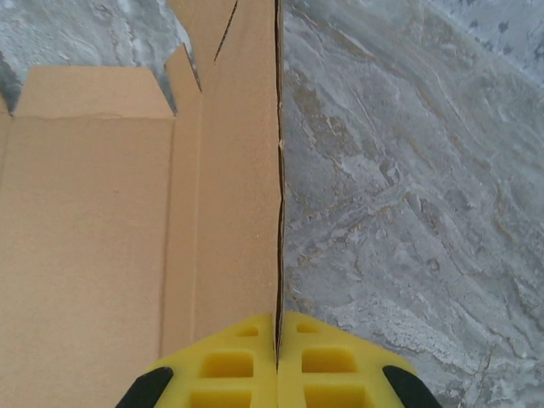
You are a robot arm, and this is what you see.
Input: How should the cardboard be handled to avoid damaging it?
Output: Grip it gently, without crushing or bending it.
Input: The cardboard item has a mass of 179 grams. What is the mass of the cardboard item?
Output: The cardboard item has a mass of 179 grams.
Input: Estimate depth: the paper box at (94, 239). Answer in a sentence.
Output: The paper box at (94, 239) sits 29.4 cm from the camera.
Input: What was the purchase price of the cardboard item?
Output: The photo cannot show that.
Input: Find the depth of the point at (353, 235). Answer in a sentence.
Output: The camera sees the point at (353, 235) at a depth of 33.4 cm.
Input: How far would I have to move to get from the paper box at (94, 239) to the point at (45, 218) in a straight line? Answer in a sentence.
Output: The real-world distance between the paper box at (94, 239) and the point at (45, 218) is approximately 4.8 cm.
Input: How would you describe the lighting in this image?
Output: The lighting is soft and fairly even, with no harsh shadows.
